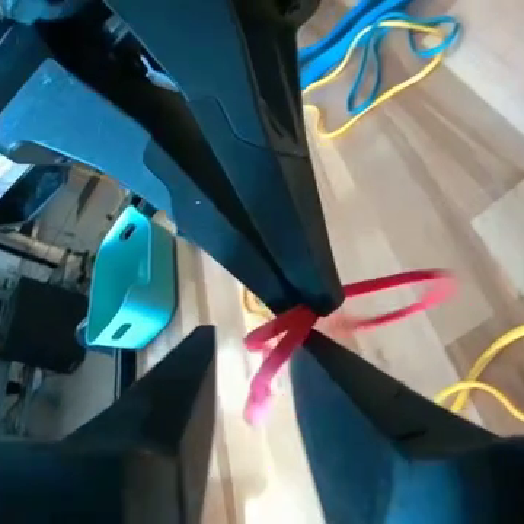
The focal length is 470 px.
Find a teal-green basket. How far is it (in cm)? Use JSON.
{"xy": [133, 290], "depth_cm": 46.2}
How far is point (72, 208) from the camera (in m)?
5.148
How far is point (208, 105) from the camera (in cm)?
9.1
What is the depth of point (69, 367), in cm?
351.1
